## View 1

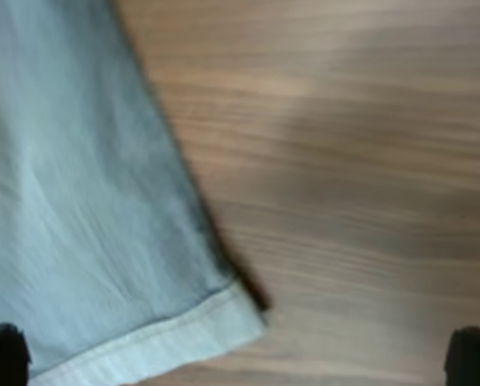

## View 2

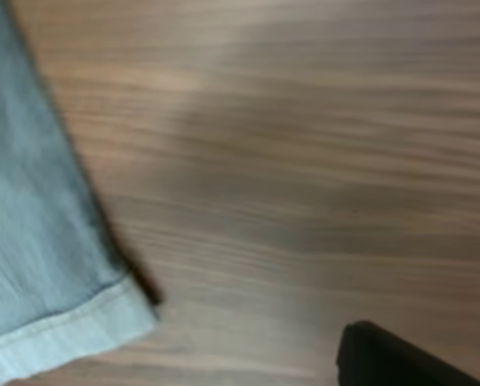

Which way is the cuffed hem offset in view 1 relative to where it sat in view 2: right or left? right
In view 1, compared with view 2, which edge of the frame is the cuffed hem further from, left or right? left
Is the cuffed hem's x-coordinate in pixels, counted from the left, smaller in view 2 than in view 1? yes
